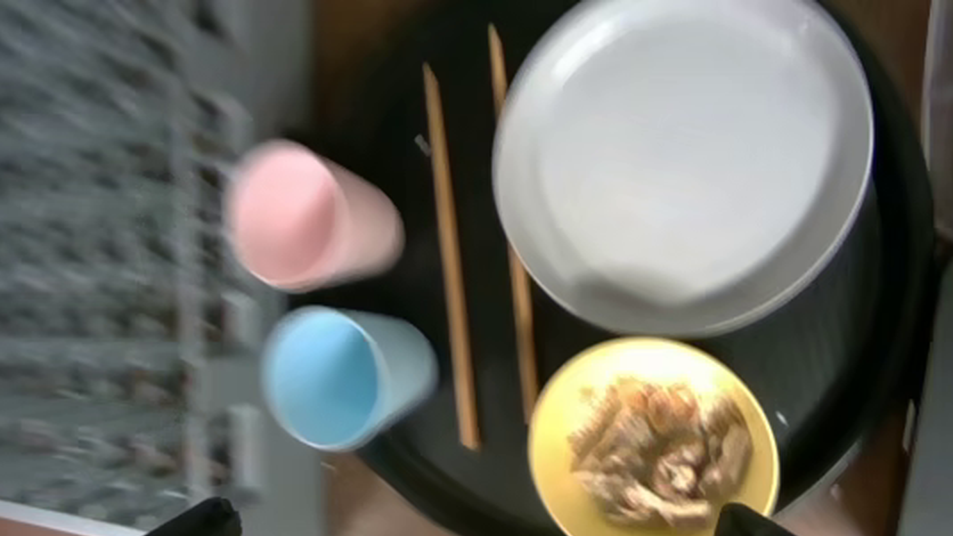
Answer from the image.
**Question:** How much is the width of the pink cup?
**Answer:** 0.103 m

